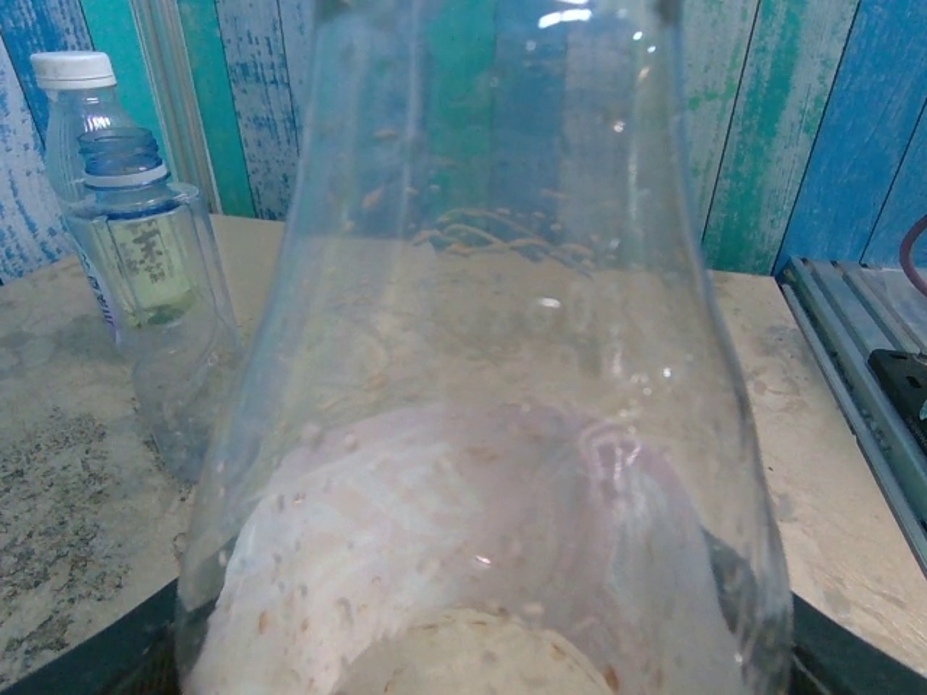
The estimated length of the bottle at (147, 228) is 15 cm.
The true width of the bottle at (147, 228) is 5 cm.
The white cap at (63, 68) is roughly 2 cm across.
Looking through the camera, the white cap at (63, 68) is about 32 cm away.
